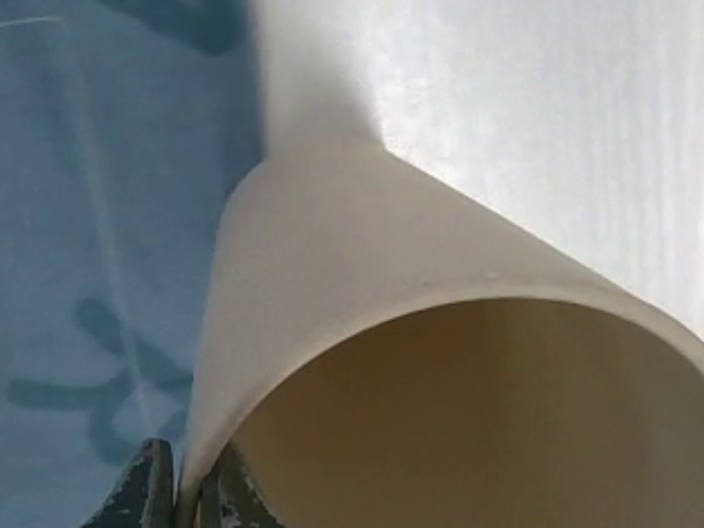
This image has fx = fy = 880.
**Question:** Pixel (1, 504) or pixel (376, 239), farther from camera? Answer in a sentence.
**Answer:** Pixel (1, 504) is farther.

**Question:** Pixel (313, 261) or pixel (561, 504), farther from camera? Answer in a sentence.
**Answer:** Pixel (561, 504) is farther.

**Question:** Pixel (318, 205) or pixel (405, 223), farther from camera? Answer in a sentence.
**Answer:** Pixel (318, 205) is farther.

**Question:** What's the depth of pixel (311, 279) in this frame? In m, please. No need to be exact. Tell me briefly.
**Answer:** 0.14 m or so.

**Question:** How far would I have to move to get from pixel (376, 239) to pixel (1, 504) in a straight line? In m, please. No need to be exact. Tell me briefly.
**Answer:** Approximately 0.20 m.

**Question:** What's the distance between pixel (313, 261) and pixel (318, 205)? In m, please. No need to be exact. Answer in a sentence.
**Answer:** It comes to 0.04 m.

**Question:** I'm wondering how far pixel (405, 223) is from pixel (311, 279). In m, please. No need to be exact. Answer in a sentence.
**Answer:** That's roughly 0.03 m.

